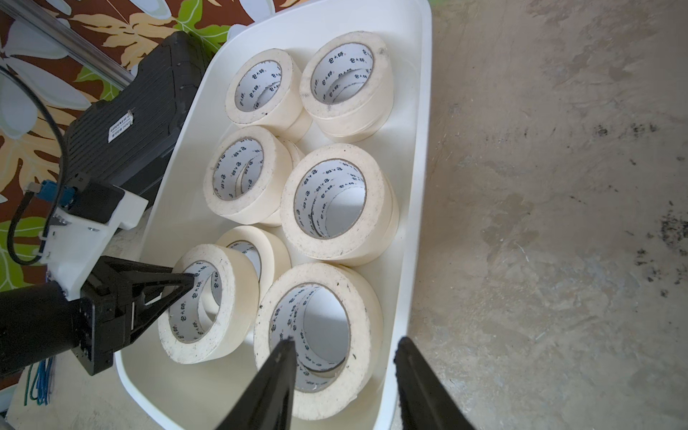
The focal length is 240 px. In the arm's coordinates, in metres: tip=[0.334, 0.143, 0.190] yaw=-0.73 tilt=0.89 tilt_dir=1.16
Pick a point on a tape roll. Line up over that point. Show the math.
Tape roll: pixel (338, 336)
Spot straight below the gripper: (406, 329)
Gap right in the picture: about -0.076 m
Gap up in the picture: about -0.008 m
Picture right, in the arm's axes = (cos(yaw), sin(yaw)) = (cos(-0.73), sin(-0.73)) = (0.745, -0.667)
Picture up, in the arm's axes = (-sin(yaw), cos(yaw)) = (0.667, 0.745)
Move = gap right * picture right + gap up * picture up = -0.076 * (0.745, -0.667) + (-0.008) * (0.667, 0.745) = (-0.062, 0.045) m
Goal = tip + move = (0.334, 0.143) + (-0.062, 0.045) = (0.272, 0.188) m
Length of the move = sqrt((-0.062)^2 + 0.045^2) = 0.077 m
Lined up to begin with (within 0.02 m)? 0.077 >= 0.02, so no
